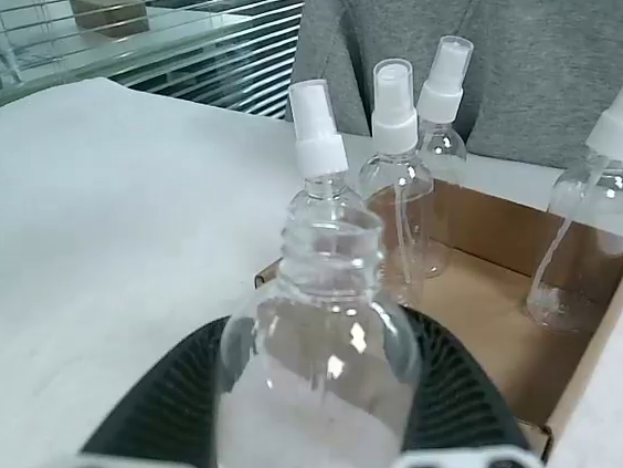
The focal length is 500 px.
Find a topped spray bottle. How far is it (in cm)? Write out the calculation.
Pixel: (441, 147)
Edge pixels: (433, 276), (447, 36)
Size in the image = √((447 − 433)² + (276 − 36)²) = 240 px
Real size ≈ 15.0 cm
Distance from the camera = focal length × real size ÷ size in the image = 500 × 15.0 ÷ 240 = 31.2 cm
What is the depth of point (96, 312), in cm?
31.3
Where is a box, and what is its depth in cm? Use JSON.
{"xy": [541, 366], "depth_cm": 27.5}
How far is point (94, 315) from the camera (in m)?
0.310
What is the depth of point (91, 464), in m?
0.074
